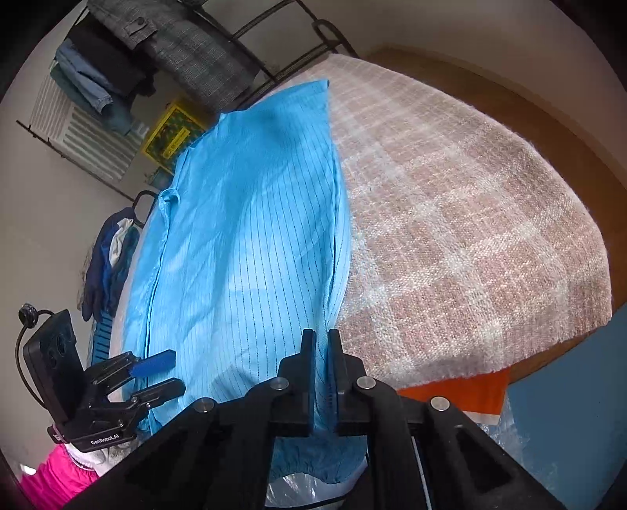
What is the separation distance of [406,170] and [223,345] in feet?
0.551

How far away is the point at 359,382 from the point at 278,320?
72 mm

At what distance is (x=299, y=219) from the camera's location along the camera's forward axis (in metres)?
0.161

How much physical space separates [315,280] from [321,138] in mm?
144

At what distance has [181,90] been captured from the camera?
2.734 feet

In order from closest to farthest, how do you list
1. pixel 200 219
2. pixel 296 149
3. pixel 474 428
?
pixel 474 428, pixel 296 149, pixel 200 219

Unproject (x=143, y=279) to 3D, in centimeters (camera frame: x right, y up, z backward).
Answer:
(-29.6, -1.1, -33.9)

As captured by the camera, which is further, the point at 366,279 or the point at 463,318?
the point at 366,279

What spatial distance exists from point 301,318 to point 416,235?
7.7 cm

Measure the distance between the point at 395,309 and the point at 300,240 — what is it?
0.241ft

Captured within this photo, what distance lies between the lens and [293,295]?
0.137m

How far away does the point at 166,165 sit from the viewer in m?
0.971

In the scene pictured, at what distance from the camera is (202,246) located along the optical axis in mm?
244

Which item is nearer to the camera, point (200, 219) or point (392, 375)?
point (392, 375)

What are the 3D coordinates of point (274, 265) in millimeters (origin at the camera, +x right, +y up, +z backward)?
(-26, 5, -151)

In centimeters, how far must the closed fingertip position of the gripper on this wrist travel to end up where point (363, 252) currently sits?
5.6

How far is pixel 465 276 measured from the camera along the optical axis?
9.8 cm

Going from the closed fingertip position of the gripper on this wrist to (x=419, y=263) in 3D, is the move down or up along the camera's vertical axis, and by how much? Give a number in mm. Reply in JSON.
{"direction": "up", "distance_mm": 42}

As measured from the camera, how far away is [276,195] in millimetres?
184

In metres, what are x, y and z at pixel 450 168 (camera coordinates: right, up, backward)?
(0.083, 0.065, -0.123)

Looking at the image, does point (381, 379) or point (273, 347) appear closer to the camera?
point (381, 379)

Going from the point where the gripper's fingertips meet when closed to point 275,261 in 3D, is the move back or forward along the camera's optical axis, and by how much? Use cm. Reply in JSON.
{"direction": "forward", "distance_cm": 2.3}

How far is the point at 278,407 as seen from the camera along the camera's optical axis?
0.067 metres

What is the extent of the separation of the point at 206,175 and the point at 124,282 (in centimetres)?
53.6

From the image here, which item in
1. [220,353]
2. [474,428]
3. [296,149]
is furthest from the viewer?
[296,149]

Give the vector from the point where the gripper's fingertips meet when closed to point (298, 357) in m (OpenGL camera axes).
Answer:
(-0.008, 0.003, 0.036)

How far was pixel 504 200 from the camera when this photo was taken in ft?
0.323
